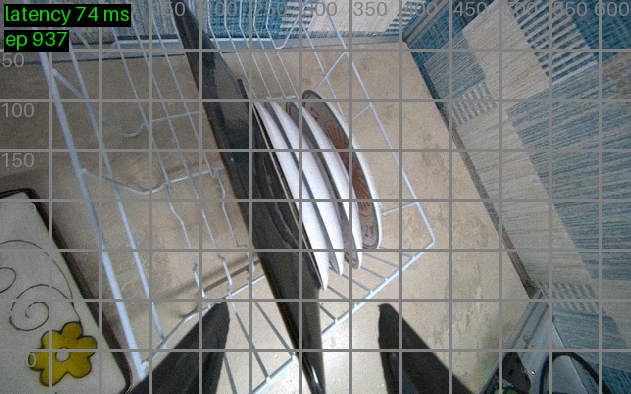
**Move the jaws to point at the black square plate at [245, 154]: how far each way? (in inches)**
left by 1.1, up by 2.0

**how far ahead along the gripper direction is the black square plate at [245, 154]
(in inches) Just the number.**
2.0

